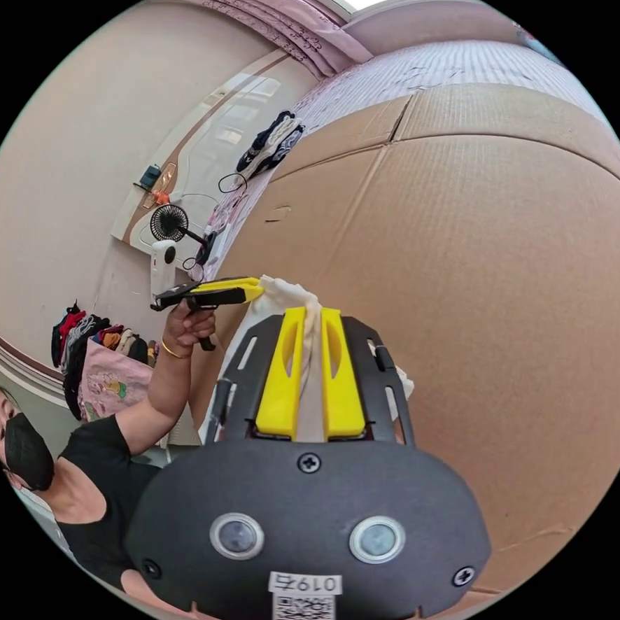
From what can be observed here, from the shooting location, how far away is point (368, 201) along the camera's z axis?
0.34 m

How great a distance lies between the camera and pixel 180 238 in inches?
42.42

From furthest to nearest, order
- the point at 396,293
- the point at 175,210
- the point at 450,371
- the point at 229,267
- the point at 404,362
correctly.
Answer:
1. the point at 175,210
2. the point at 229,267
3. the point at 396,293
4. the point at 404,362
5. the point at 450,371

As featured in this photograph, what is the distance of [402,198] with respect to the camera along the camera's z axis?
11.35 inches

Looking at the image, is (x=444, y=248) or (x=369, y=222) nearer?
(x=444, y=248)

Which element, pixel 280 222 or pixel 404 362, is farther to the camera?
pixel 280 222

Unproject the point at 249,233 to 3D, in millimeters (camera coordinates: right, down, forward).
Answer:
(-246, -313, 747)

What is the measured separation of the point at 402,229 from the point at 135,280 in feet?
6.86

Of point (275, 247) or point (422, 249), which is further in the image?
point (275, 247)

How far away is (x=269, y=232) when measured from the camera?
607 millimetres

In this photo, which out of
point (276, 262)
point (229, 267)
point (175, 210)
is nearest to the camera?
point (276, 262)

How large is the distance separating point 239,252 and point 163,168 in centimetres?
138.5

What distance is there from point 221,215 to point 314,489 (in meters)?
1.59

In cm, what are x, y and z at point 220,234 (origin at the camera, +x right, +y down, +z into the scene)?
(-56.1, -47.6, 110.6)

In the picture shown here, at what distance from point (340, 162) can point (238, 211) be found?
82.0 cm

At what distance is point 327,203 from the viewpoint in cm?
43.8

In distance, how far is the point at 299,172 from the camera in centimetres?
63.8

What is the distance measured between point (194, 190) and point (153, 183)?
38.5 cm

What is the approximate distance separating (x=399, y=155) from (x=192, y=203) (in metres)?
1.60

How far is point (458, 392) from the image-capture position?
16.2 centimetres

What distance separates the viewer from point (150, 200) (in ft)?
3.76

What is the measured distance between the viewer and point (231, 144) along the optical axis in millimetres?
1304

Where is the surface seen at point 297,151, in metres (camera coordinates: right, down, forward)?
(-0.060, -0.767, 0.776)
